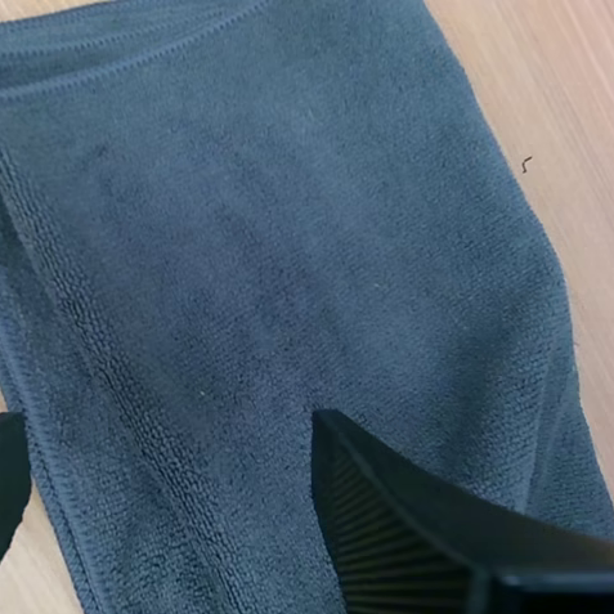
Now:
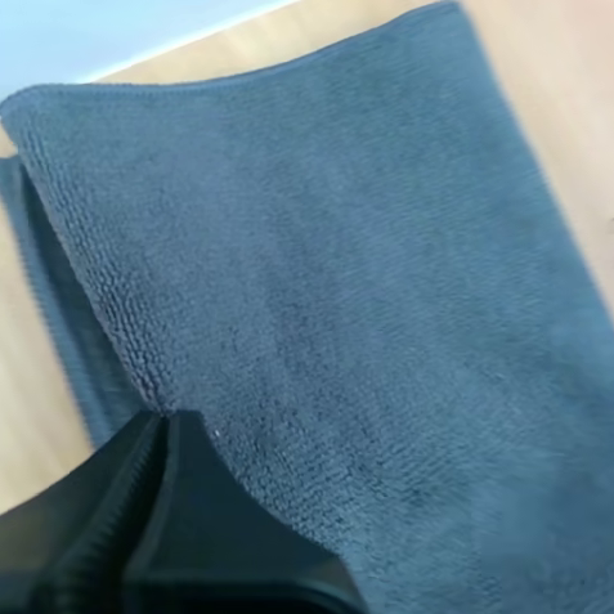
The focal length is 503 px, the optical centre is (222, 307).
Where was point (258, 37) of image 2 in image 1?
out of view
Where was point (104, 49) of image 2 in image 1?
out of view
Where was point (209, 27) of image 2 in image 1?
out of view
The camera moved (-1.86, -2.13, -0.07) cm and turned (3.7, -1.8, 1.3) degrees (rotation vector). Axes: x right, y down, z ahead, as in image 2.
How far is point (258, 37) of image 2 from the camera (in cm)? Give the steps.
Match in image 1: out of view, so can't triangulate
Estimated depth ≈ 20.2 cm
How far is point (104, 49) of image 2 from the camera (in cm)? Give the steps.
Match in image 1: out of view, so can't triangulate
Estimated depth ≈ 17.5 cm
